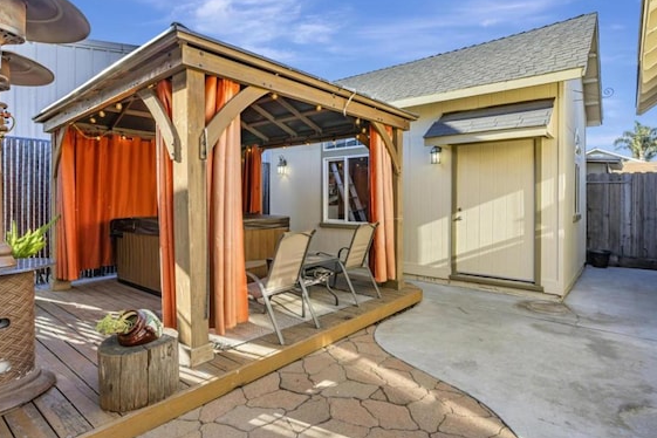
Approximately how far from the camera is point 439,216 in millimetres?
6739

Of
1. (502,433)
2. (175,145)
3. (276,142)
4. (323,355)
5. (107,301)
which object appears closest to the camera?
(502,433)

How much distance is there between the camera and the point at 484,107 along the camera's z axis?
6.19 meters

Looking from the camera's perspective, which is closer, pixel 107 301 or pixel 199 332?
pixel 199 332

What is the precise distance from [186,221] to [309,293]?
8.84ft

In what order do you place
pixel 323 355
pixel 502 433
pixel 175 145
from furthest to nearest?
pixel 323 355, pixel 175 145, pixel 502 433

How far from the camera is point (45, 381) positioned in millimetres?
2798

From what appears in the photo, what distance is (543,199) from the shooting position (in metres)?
5.67

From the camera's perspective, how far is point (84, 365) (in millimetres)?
3177

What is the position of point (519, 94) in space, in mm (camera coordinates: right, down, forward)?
(2996, -1958, 5849)

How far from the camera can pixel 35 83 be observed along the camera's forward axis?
347 cm

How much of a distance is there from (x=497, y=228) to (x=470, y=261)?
0.73 meters

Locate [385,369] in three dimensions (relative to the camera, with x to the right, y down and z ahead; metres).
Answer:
(0.51, 1.32, 3.40)

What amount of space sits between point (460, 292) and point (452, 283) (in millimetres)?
470

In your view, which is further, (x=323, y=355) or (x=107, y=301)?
(x=107, y=301)

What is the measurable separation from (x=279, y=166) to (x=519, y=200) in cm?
526

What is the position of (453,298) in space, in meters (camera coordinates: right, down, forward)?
(1.91, 1.20, 5.80)

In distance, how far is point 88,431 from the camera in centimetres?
227

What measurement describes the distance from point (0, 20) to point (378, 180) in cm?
404

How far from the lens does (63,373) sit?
3049 millimetres

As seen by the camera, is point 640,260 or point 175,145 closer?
point 175,145

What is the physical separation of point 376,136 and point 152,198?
409cm

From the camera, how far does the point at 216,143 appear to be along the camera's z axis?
328 cm
